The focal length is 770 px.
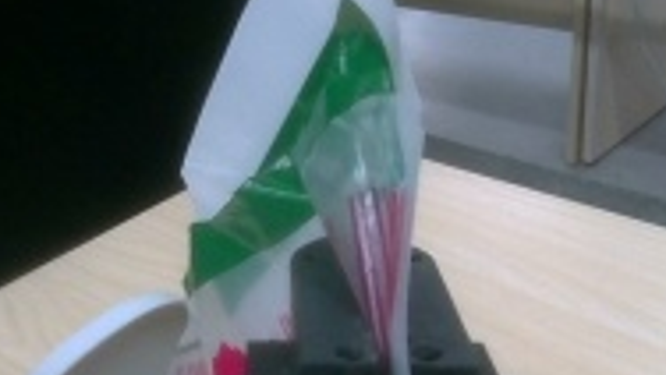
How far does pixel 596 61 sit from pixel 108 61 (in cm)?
127.5

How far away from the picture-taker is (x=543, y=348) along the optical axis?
0.450m

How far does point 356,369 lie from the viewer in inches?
3.08

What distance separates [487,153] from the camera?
207.3 centimetres

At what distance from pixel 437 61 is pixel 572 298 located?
87.84 inches

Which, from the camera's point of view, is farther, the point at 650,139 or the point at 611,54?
the point at 650,139

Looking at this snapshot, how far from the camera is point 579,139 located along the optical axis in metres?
1.910

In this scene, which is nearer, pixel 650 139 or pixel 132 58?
pixel 132 58

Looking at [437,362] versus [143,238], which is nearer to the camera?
[437,362]

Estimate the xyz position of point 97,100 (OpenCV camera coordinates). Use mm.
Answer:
(-267, -97, 864)

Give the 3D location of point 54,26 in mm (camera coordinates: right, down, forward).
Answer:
(-294, -169, 808)

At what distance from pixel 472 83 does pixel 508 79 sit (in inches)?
4.24

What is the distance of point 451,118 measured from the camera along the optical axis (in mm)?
2283

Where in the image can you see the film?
[295,139]

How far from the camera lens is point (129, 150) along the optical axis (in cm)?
91.1

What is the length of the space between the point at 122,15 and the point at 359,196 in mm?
825

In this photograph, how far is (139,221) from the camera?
629 mm

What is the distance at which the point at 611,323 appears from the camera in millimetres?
463
